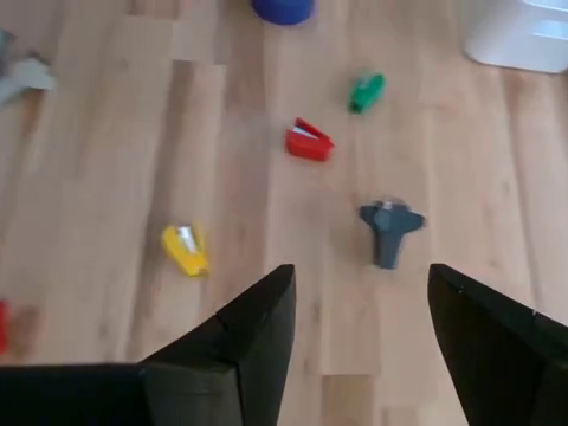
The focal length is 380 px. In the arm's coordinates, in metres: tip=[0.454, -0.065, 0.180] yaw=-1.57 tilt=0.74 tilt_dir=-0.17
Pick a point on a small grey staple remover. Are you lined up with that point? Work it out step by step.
Small grey staple remover: pixel (389, 226)
Spot straight below the gripper: (306, 327)
Offset right in the image ≈ 0.054 m
Offset up in the image ≈ 0.067 m
Image right, in the arm's axes = (cos(yaw), sin(yaw)) = (cos(-1.57), sin(-1.57)) = (0.001, -1.000)
Image up, in the arm's axes = (-sin(yaw), cos(yaw)) = (1.000, 0.001)
Move = offset right × image right + offset up × image up = 0.054 × (0.001, -1.000) + 0.067 × (1.000, 0.001) = (0.067, -0.054) m
New position = tip + move = (0.454, -0.065) + (0.067, -0.054) = (0.521, -0.119) m
Distance to move = √(0.067² + (-0.054)²) = 0.086 m
Lined up (within 0.02 m)? 0.086 ≥ 0.02, so no
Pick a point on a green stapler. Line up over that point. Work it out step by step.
Green stapler: pixel (366, 90)
Spot straight below the gripper: (306, 327)
Offset right in the image ≈ 0.044 m
Offset up in the image ≈ 0.196 m
Image right, in the arm's axes = (cos(yaw), sin(yaw)) = (cos(-1.57), sin(-1.57)) = (0.001, -1.000)
Image up, in the arm's axes = (-sin(yaw), cos(yaw)) = (1.000, 0.001)
Move = offset right × image right + offset up × image up = 0.044 × (0.001, -1.000) + 0.196 × (1.000, 0.001) = (0.196, -0.044) m
New position = tip + move = (0.454, -0.065) + (0.196, -0.044) = (0.650, -0.109) m
Distance to move = √(0.196² + (-0.044)²) = 0.201 m
Lined up before moving (within 0.02 m)? 0.201 ≥ 0.02, so no
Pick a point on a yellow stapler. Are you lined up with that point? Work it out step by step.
Yellow stapler: pixel (185, 250)
Spot straight below the gripper: (306, 327)
Offset right in the image ≈ -0.086 m
Offset up in the image ≈ 0.048 m
Image right, in the arm's axes = (cos(yaw), sin(yaw)) = (cos(-1.57), sin(-1.57)) = (0.001, -1.000)
Image up, in the arm's axes = (-sin(yaw), cos(yaw)) = (1.000, 0.001)
Move = offset right × image right + offset up × image up = -0.086 × (0.001, -1.000) + 0.048 × (1.000, 0.001) = (0.048, 0.086) m
New position = tip + move = (0.454, -0.065) + (0.048, 0.086) = (0.502, 0.021) m
Distance to move = √(0.048² + 0.086²) = 0.098 m
Lined up (within 0.02 m)? 0.098 ≥ 0.02, so no
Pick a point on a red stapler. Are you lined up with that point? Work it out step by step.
Red stapler: pixel (310, 140)
Spot straight below the gripper: (306, 327)
Offset right in the image ≈ -0.002 m
Offset up in the image ≈ 0.143 m
Image right, in the arm's axes = (cos(yaw), sin(yaw)) = (cos(-1.57), sin(-1.57)) = (0.001, -1.000)
Image up, in the arm's axes = (-sin(yaw), cos(yaw)) = (1.000, 0.001)
Move = offset right × image right + offset up × image up = -0.002 × (0.001, -1.000) + 0.143 × (1.000, 0.001) = (0.143, 0.002) m
New position = tip + move = (0.454, -0.065) + (0.143, 0.002) = (0.597, -0.063) m
Distance to move = √(0.143² + 0.002²) = 0.143 m
Lined up (within 0.02 m)? 0.143 ≥ 0.02, so no
